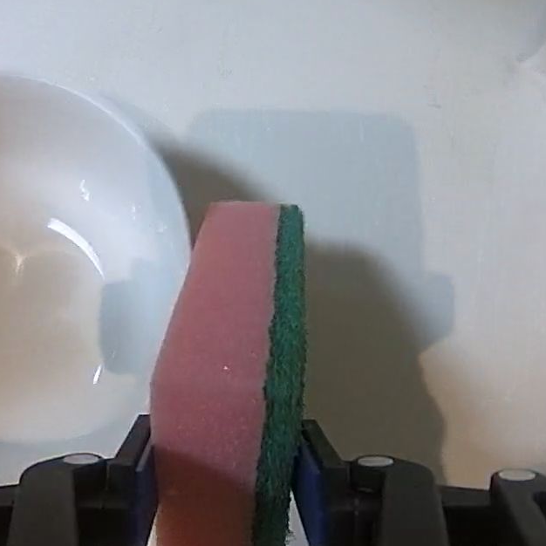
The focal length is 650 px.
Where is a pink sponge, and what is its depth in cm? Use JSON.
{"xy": [221, 376], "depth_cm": 11.7}
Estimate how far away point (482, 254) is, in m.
0.278
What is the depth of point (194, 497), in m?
0.119
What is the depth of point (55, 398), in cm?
24.8
